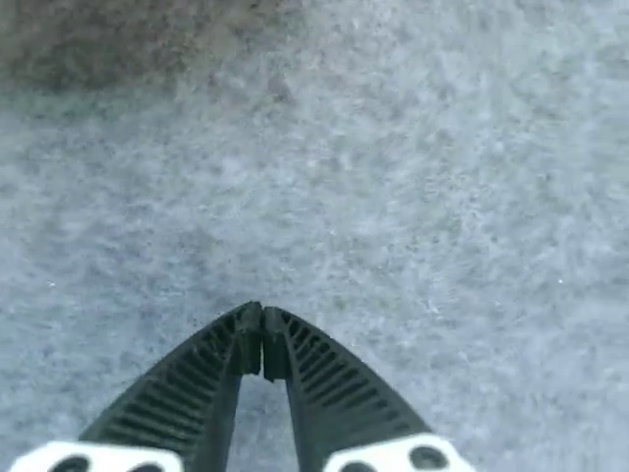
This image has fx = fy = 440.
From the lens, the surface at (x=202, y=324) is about 0.139 meters away.
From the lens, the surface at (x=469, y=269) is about 0.137 meters away.
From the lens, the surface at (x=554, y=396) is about 0.130 meters away.
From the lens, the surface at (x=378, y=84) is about 0.147 meters away.
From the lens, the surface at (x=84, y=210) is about 0.148 meters away.
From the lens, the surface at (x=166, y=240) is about 0.144 meters away.
